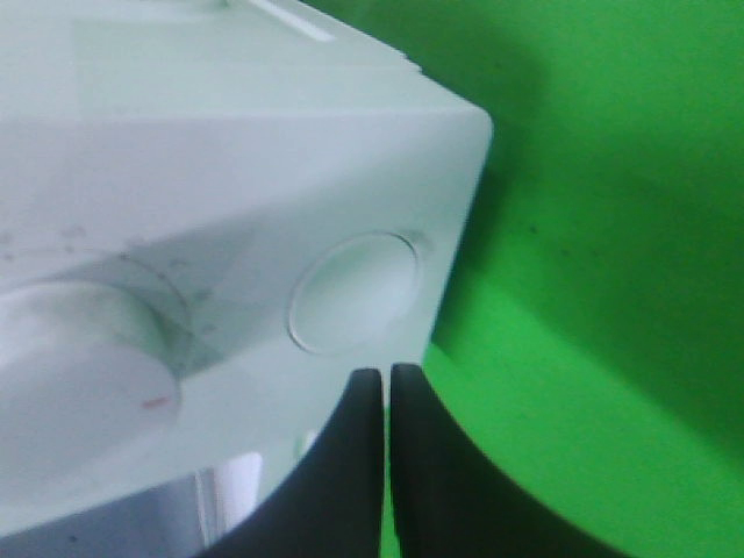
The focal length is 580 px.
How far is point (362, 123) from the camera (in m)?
0.112
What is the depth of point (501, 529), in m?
0.067
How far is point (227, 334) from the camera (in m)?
0.120
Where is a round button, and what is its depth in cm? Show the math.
Position in the image: (360, 287)
Edges: (297, 342), (409, 245)
Size in pixels = √((409 − 297)² + (342 − 245)²) = 148 px
Physical size ≈ 3.4 cm
Depth = focal length × physical size ÷ size in pixels = 580 × 3.4 ÷ 148 = 13.3 cm
